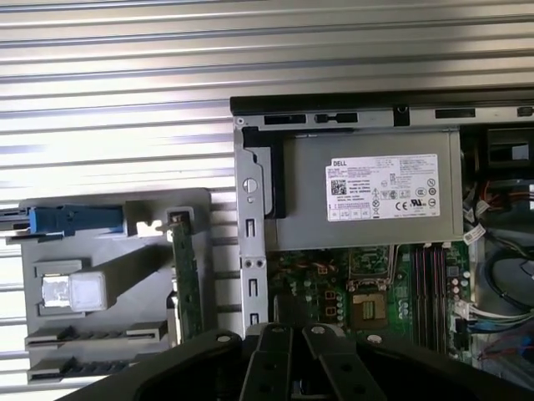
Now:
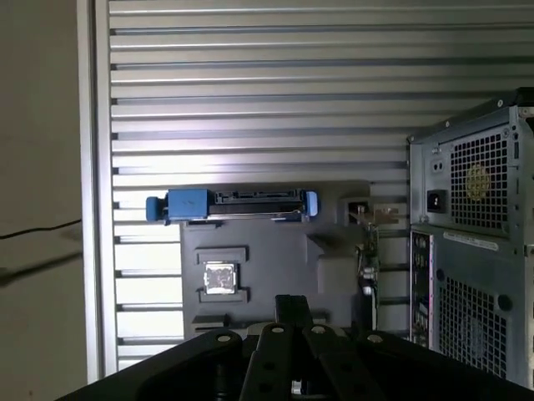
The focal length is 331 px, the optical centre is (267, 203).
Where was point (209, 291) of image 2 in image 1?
[47, 304]
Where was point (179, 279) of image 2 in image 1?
[21, 293]
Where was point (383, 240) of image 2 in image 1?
[225, 247]
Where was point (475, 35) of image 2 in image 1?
[310, 37]
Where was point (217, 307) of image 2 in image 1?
[57, 319]
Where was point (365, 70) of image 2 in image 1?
[201, 76]
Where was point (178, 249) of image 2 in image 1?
[19, 263]
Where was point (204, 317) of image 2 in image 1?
[46, 330]
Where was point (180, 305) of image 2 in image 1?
[25, 318]
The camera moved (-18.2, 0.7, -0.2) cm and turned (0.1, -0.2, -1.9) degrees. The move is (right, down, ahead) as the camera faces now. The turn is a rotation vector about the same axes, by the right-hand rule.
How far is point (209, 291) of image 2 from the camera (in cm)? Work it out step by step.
Same point in image 1: (47, 304)
Lens distortion: small
With the camera's turn undone = (47, 304) rotated by (-0.1, 0.2, 1.9) degrees = (45, 297)
Parallax in x = 45 − 209 = -164 px
Pixels from centre = 45 − 267 = -222 px
Depth = (focal length × move right − pixels from centre × move ahead) ÷ parallax = (331 × (-18.2) − (-222) × (-0.2)) ÷ (-164) = (-6024.2 − 44.4) ÷ (-164) = -6068.6 ÷ (-164) = 37.0 cm
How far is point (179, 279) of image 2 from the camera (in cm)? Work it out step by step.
Same point in image 1: (21, 293)
Lens distortion: small
With the camera's turn undone = (21, 293) rotated by (-0.1, 0.2, 1.9) degrees = (20, 285)
Parallax in x = 20 − 179 = -159 px
Pixels from centre = 20 − 267 = -247 px
Depth = (focal length × move right − pixels from centre × move ahead) ÷ parallax = (331 × (-18.2) − (-247) × (-0.2)) ÷ (-159) = (-6024.2 − 49.4) ÷ (-159) = -6073.6 ÷ (-159) = 38.2 cm
